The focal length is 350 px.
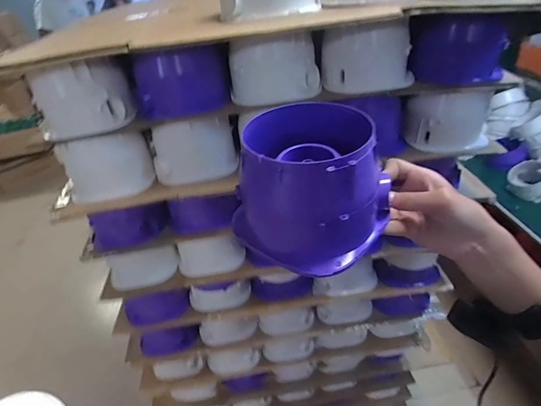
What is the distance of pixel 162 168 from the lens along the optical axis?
56.4cm

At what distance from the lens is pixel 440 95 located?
1.743ft

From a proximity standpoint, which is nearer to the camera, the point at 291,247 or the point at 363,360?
the point at 291,247

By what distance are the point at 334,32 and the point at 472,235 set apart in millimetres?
334

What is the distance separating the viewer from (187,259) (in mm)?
717

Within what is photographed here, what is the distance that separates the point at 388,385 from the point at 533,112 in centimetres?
120.3

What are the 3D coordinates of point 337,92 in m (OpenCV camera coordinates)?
(0.100, -0.165, 0.524)

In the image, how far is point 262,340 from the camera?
0.833 m

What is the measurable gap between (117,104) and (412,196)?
0.418m

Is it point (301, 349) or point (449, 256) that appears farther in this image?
point (301, 349)

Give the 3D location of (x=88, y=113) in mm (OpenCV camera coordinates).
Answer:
(-257, -126, 494)

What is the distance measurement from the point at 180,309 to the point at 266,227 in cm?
51.9

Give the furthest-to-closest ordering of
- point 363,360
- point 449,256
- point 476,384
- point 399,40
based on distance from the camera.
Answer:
point 476,384
point 363,360
point 399,40
point 449,256

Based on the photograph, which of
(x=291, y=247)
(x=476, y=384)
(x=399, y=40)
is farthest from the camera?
(x=476, y=384)

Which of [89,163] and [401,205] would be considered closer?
[401,205]

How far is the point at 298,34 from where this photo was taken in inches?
18.53

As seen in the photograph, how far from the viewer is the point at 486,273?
1.133 ft

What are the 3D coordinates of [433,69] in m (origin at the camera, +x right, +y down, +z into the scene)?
(0.312, -0.255, 0.669)

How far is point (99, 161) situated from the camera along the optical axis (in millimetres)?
532

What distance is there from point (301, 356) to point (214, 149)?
0.614m

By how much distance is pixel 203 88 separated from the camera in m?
0.513

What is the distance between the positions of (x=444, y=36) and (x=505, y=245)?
14.46 inches

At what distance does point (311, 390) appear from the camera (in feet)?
3.599
